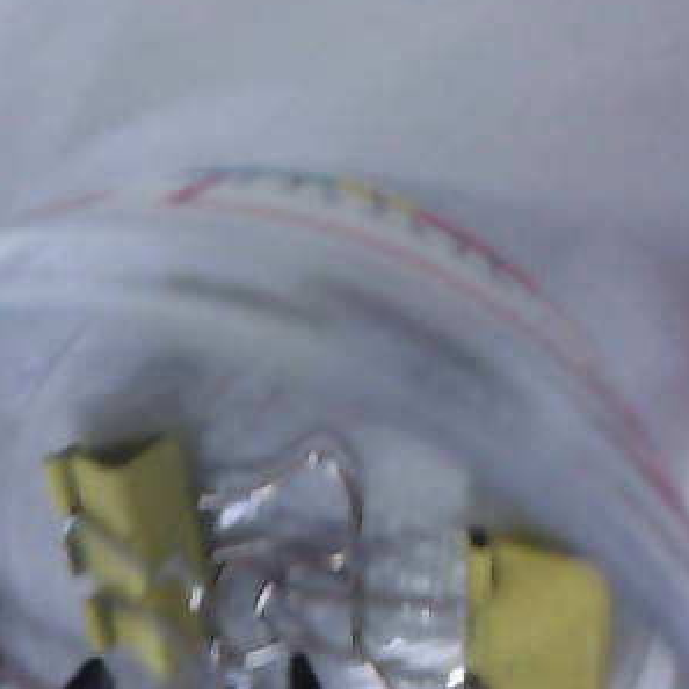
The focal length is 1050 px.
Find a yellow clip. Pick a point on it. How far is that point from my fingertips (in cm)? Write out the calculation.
Where the fingertips would meet: at (204, 672), depth ≈ 9.6 cm
Yellow clip: at (539, 613), depth ≈ 12.3 cm
Forward = object depth - fingertip depth = 12.3 - 9.6 = 2.7 cm
Right of the fingertips ≈ 3.6 cm
Down from the fingertips ≈ 0.4 cm
Straight-line distance = √(forward² + right² + down²) = √(2.7² + 3.6² + 0.4²) = 4.5 cm
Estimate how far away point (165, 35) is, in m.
0.13
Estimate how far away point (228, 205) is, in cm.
12.5
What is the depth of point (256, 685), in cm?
13.6
